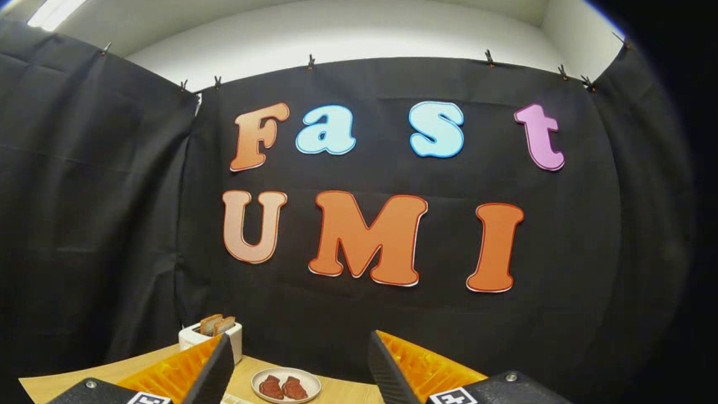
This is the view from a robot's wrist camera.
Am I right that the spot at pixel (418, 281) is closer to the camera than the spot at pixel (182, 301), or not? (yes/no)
Yes.

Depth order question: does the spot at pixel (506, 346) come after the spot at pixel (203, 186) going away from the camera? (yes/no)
No.

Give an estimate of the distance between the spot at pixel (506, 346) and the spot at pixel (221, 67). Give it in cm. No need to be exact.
203 centimetres.

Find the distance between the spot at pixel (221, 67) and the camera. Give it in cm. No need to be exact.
132 centimetres.

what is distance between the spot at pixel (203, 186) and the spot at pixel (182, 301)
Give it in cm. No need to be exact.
58 centimetres.

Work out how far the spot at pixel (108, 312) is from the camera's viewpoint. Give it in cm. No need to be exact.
62 centimetres.

